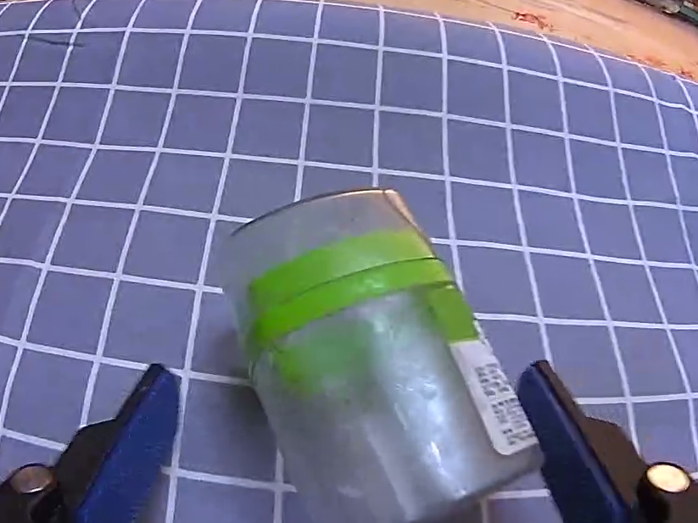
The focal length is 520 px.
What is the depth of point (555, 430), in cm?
8.9
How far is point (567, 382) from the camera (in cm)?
13.8
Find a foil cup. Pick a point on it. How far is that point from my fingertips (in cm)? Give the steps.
Where the fingertips would meet: pixel (341, 376), depth ≈ 13.1 cm
Foil cup: pixel (381, 369), depth ≈ 8.7 cm
Ahead = object depth − fingertip depth = 8.7 − 13.1 = -4.4 cm
Right of the fingertips ≈ 0.7 cm
Down from the fingertips ≈ -1.3 cm
Total distance = √(ahead² + right² + down²) = √((-4.4)² + 0.7² + (-1.3)²) = 4.6 cm
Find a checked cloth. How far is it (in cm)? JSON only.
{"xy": [8, 225], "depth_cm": 15.0}
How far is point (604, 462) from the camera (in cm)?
7.4
